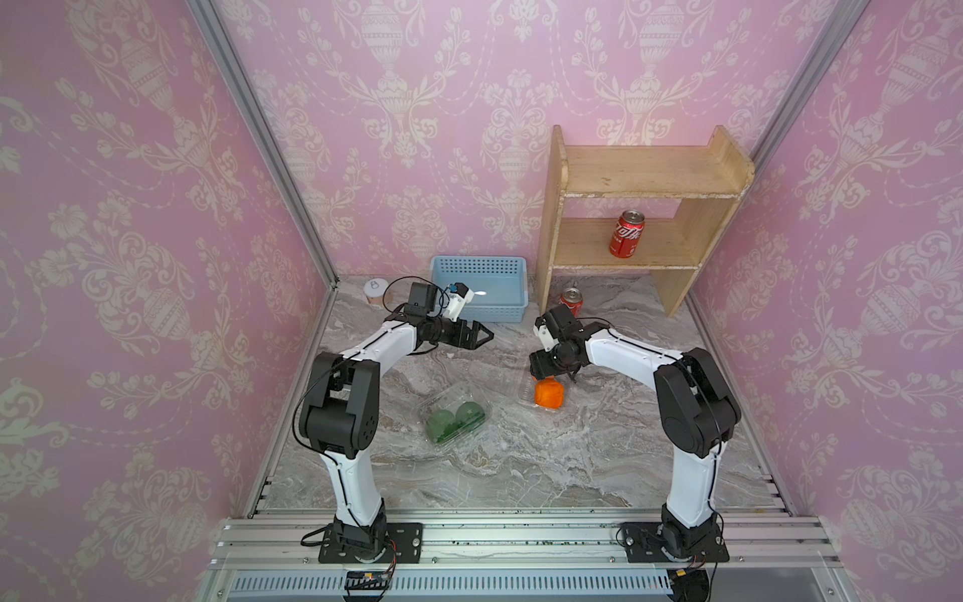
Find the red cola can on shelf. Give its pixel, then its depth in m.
(624, 244), 0.949 m
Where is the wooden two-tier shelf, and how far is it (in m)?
(676, 250), 0.998 m
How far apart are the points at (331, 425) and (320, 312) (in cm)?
78.6
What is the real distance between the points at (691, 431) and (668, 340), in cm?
62.0
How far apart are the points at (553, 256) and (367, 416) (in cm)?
60.7
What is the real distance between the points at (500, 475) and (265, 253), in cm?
77.6
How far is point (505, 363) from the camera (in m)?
1.020
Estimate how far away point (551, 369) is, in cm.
87.8
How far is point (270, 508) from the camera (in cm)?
80.6
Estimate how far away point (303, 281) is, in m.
1.116
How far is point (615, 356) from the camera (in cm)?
64.5
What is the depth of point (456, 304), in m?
0.881
